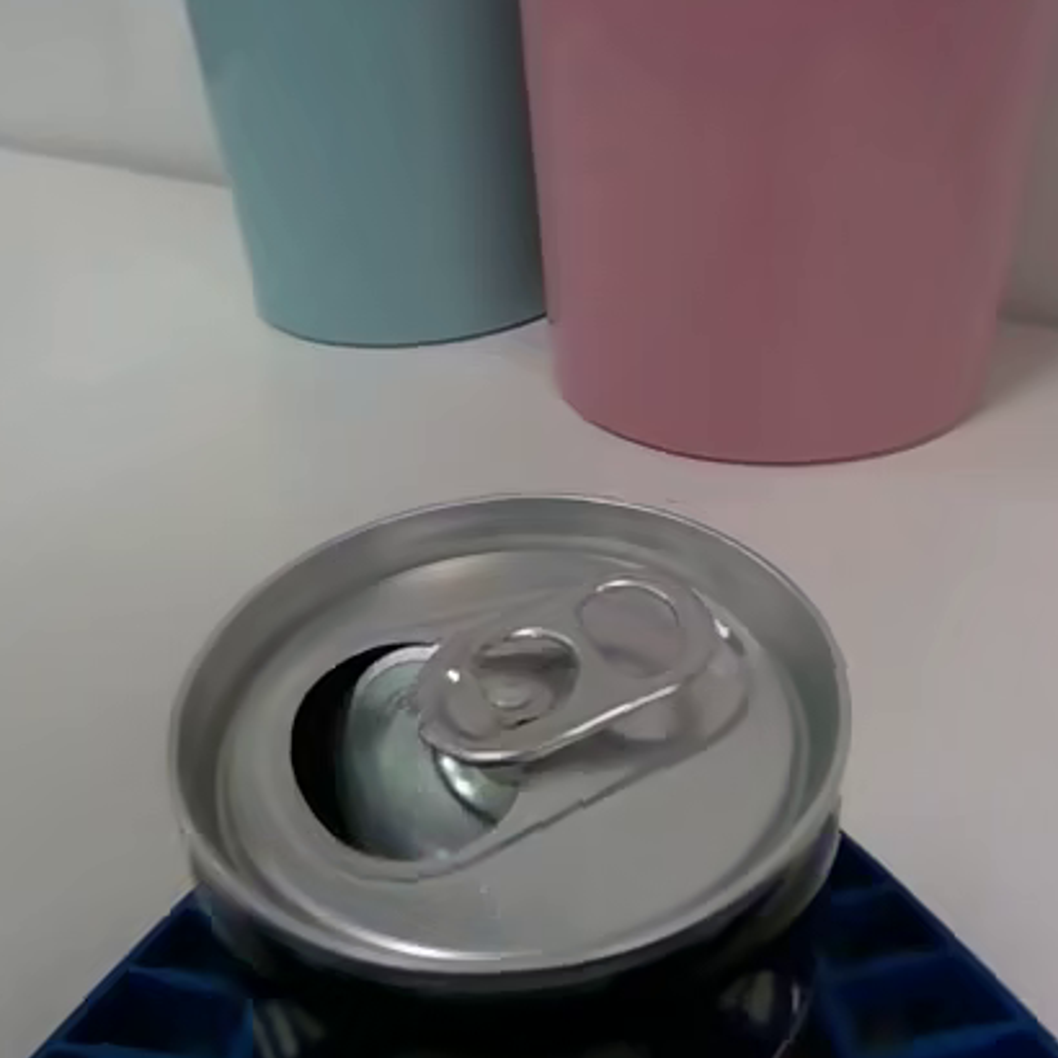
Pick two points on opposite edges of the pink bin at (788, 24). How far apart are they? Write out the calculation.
Real span ≈ 13.7 cm
Edges: (530, 69), (1041, 69)
Span in the image = 1041 − 530 = 511 px
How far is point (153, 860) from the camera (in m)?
0.195
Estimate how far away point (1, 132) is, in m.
0.778
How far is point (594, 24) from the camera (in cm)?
26.0
